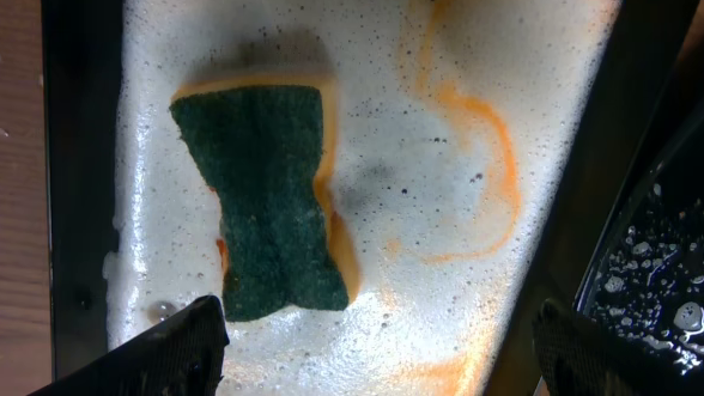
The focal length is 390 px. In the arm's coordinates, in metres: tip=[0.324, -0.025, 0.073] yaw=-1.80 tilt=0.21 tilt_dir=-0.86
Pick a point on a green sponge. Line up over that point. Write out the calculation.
Green sponge: pixel (269, 199)
Going straight down, the gripper lands at: (355, 209)
Error right in the picture ≈ -0.031 m
Error up in the picture ≈ 0.014 m
Picture right, in the arm's axes = (cos(yaw), sin(yaw)) = (cos(-1.80), sin(-1.80)) = (-0.227, -0.974)
Picture up, in the arm's axes = (-sin(yaw), cos(yaw)) = (0.974, -0.227)
Move = error right × picture right + error up × picture up = -0.031 × (-0.227, -0.974) + 0.014 × (0.974, -0.227) = (0.021, 0.027) m
New position = tip + move = (0.324, -0.025) + (0.021, 0.027) = (0.345, 0.002) m
Distance to move = √(0.021² + 0.027²) = 0.034 m
Lined up before moving (within 0.02 m)? 0.034 ≥ 0.02, so no
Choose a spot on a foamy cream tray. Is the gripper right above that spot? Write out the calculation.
Foamy cream tray: pixel (497, 48)
Going straight down, the gripper lands at: (355, 209)
Error right in the picture ≈ 0.057 m
Error up in the picture ≈ 0.068 m
Picture right, in the arm's axes = (cos(yaw), sin(yaw)) = (cos(-1.80), sin(-1.80)) = (-0.227, -0.974)
Picture up, in the arm's axes = (-sin(yaw), cos(yaw)) = (0.974, -0.227)
Move = error right × picture right + error up × picture up = 0.057 × (-0.227, -0.974) + 0.068 × (0.974, -0.227) = (0.053, -0.071) m
New position = tip + move = (0.324, -0.025) + (0.053, -0.071) = (0.377, -0.096) m
Distance to move = √(0.053² + (-0.071)²) = 0.089 m
Lined up (within 0.02 m)? 0.089 ≥ 0.02, so no
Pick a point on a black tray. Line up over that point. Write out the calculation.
Black tray: pixel (85, 181)
Going straight down, the gripper lands at: (355, 209)
Error right in the picture ≈ -0.108 m
Error up in the picture ≈ 0.015 m
Picture right, in the arm's axes = (cos(yaw), sin(yaw)) = (cos(-1.80), sin(-1.80)) = (-0.227, -0.974)
Picture up, in the arm's axes = (-sin(yaw), cos(yaw)) = (0.974, -0.227)
Move = error right × picture right + error up × picture up = -0.108 × (-0.227, -0.974) + 0.015 × (0.974, -0.227) = (0.039, 0.102) m
New position = tip + move = (0.324, -0.025) + (0.039, 0.102) = (0.363, 0.077) m
Distance to move = √(0.039² + 0.102²) = 0.109 m
Lined up before moving (within 0.02 m)? 0.109 ≥ 0.02, so no
